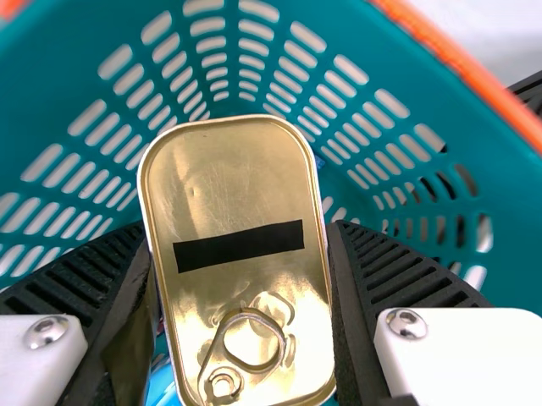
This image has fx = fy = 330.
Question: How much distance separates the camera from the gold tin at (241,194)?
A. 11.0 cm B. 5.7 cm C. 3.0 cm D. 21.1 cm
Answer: A.

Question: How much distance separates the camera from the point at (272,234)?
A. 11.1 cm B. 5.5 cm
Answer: A.

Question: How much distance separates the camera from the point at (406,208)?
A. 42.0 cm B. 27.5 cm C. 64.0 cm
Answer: B.

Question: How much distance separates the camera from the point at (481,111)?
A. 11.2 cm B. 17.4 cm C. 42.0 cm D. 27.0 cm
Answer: B.

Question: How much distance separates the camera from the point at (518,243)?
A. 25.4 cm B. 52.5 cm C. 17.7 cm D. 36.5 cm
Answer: C.

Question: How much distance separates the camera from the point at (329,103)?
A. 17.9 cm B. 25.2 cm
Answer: B.

